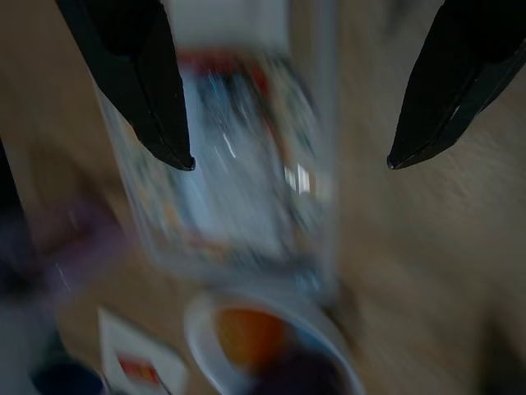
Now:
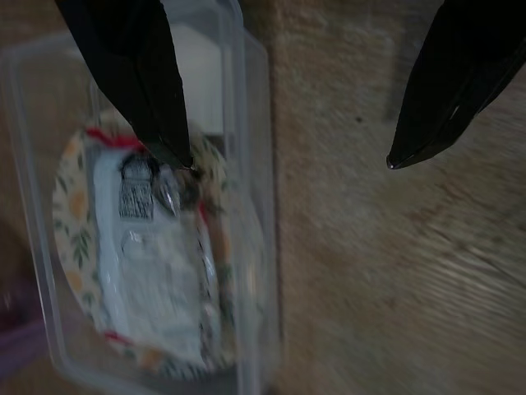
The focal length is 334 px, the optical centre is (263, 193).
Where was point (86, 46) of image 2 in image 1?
on the gripper
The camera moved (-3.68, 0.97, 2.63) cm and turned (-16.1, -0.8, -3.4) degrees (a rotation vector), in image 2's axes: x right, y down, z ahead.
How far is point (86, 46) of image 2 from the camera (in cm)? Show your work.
Match in image 1: it moves with the camera, so can't triangulate
Estimated depth ≈ 6.4 cm
